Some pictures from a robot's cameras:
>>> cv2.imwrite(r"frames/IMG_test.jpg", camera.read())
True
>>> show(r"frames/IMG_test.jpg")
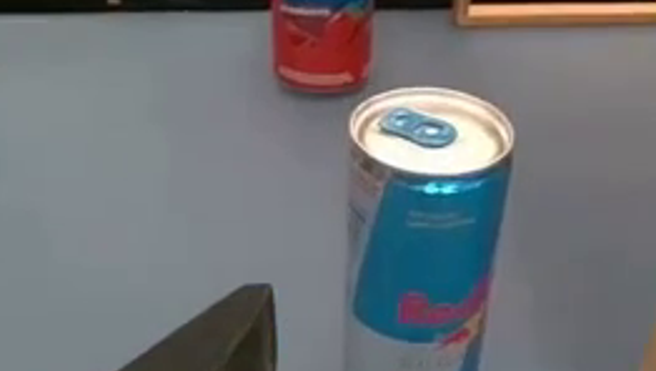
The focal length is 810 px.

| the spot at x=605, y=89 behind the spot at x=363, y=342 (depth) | 272 mm |
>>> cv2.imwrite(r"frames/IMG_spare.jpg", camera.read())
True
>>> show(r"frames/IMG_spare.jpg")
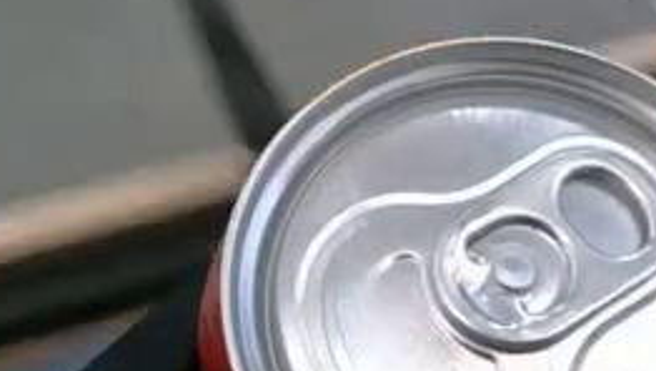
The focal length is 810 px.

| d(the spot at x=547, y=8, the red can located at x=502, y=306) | 1285 mm |
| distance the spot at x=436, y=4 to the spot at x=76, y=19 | 596 mm |
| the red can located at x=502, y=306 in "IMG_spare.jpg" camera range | 72 mm |
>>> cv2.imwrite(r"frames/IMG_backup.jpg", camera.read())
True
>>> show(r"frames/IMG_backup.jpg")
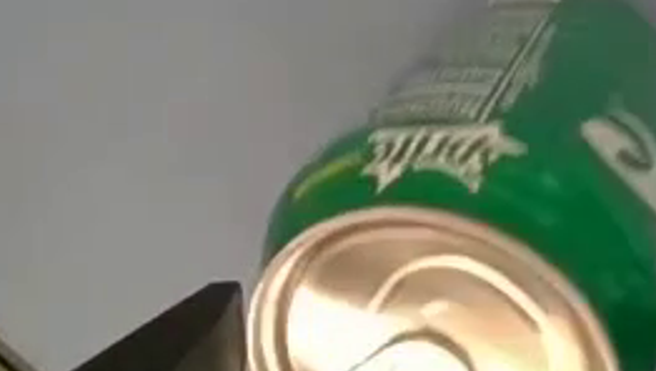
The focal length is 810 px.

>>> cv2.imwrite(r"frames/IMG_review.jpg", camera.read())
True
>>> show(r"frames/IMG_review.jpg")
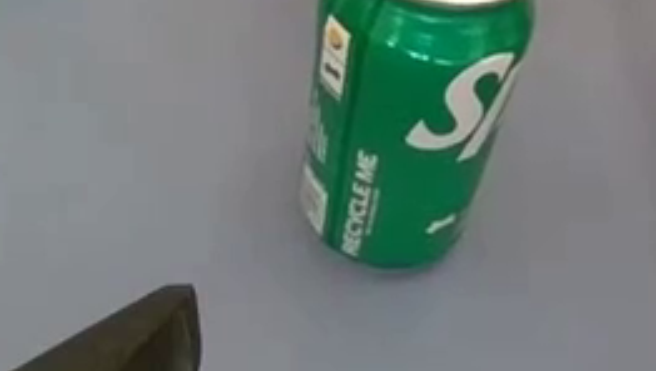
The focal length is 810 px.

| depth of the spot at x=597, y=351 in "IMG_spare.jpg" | 72 mm |
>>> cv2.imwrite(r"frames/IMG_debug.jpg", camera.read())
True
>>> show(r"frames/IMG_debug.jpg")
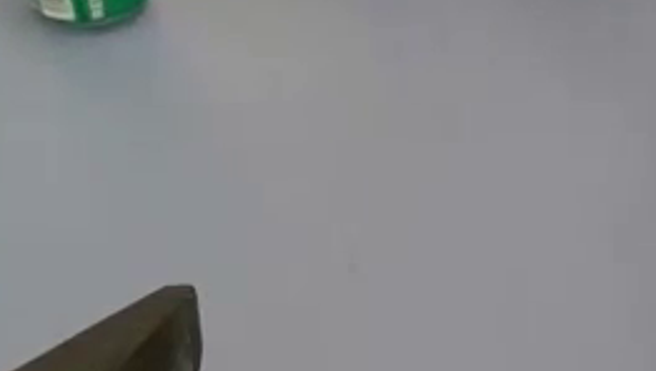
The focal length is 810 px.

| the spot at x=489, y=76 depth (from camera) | 434 mm |
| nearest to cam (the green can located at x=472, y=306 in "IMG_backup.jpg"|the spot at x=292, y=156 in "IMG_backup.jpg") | the green can located at x=472, y=306 in "IMG_backup.jpg" |
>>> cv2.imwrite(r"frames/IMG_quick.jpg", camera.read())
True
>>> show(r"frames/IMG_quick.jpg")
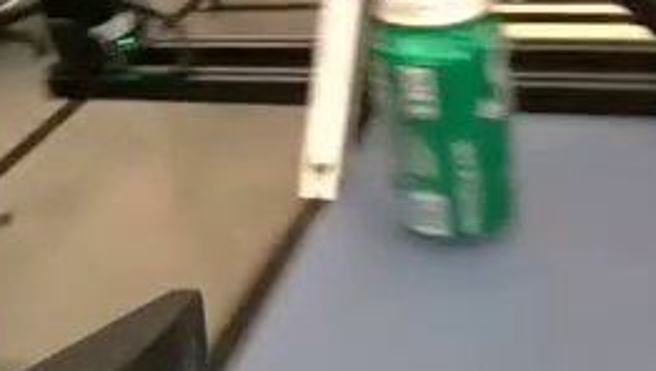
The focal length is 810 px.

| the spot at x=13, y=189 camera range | 2186 mm |
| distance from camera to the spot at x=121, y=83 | 638 mm |
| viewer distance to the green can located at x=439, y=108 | 371 mm |
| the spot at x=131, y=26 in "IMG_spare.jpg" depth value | 1370 mm |
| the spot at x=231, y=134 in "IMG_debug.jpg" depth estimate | 404 mm |
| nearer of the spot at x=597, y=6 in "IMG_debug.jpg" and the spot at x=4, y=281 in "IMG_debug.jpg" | the spot at x=4, y=281 in "IMG_debug.jpg" |
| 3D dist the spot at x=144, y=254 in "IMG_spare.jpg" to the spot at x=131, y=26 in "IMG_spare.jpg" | 1215 mm |
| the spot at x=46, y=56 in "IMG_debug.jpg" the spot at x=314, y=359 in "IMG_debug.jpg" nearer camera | the spot at x=314, y=359 in "IMG_debug.jpg" |
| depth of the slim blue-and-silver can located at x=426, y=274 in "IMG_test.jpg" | 255 mm |
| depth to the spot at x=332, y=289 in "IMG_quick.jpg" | 410 mm |
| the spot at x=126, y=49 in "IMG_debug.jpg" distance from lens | 452 mm |
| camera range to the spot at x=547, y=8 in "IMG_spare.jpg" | 1276 mm |
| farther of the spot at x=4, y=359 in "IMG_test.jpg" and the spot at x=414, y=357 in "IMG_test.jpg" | the spot at x=4, y=359 in "IMG_test.jpg" |
